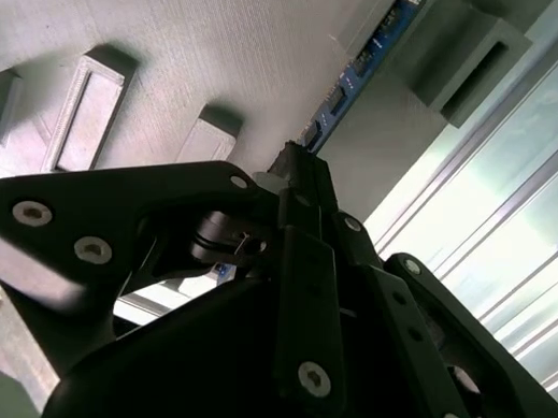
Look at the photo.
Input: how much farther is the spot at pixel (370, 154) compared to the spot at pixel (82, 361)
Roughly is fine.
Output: 12 cm.
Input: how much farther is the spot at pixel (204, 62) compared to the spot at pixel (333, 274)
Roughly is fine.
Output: 7 cm.
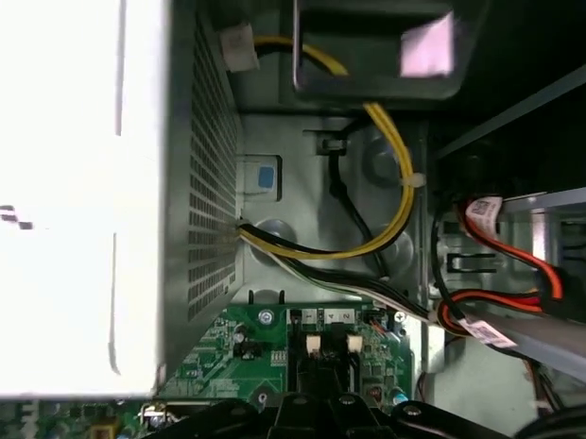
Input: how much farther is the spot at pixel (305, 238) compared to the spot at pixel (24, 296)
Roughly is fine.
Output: 16 cm.
